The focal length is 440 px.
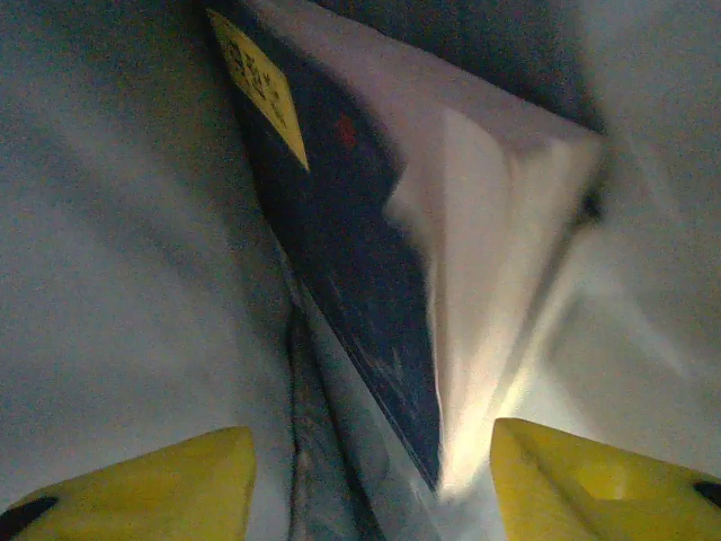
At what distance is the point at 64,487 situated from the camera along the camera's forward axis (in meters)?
0.067

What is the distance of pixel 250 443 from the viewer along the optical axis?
0.301 ft

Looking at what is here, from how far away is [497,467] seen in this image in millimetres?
89

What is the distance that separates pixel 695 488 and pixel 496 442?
34 millimetres

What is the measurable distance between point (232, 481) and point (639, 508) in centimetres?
6.5

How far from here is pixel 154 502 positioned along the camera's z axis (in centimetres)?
7.2

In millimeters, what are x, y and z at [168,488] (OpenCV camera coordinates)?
(-31, 35, 69)

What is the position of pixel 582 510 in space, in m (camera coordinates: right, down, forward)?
(0.029, 0.032, 0.058)

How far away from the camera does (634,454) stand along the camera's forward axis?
0.071 metres

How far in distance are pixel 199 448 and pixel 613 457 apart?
0.071 metres

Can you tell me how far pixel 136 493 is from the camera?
7.2 cm

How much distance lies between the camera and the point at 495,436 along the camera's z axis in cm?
9.0

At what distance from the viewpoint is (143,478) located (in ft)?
0.233

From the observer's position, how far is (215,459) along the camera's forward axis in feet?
0.245

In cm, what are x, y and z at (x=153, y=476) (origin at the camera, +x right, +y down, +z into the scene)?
(-3.4, 3.3, 7.1)
